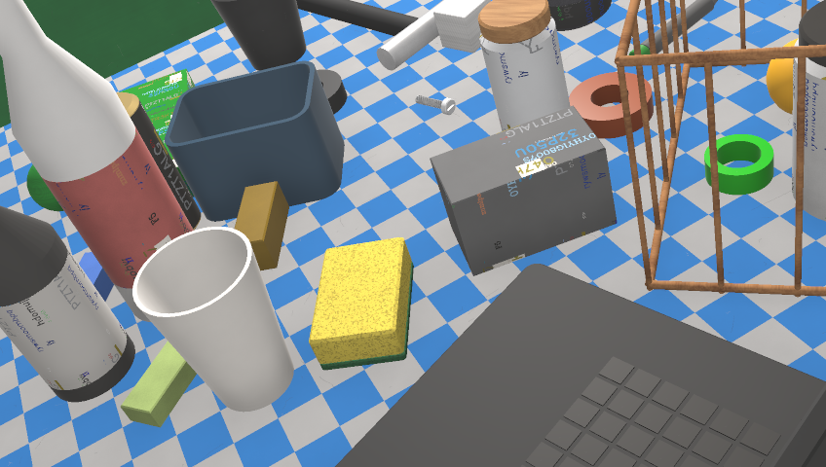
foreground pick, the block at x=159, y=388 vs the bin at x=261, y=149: the block
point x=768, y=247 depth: 633 mm
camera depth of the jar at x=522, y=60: 708 mm
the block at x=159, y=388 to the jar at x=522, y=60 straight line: 366 mm
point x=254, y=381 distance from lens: 625 mm
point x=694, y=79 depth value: 797 mm
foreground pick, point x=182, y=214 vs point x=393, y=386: point x=393, y=386
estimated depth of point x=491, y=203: 648 mm
